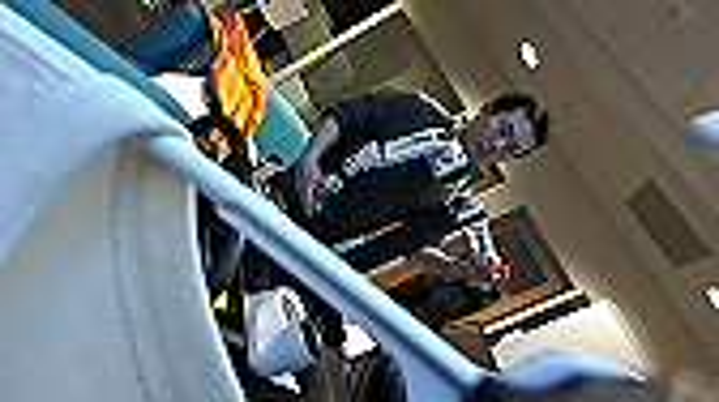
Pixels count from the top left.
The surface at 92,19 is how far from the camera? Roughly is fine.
216 cm
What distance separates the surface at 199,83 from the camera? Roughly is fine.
153 cm
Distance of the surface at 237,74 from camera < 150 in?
yes
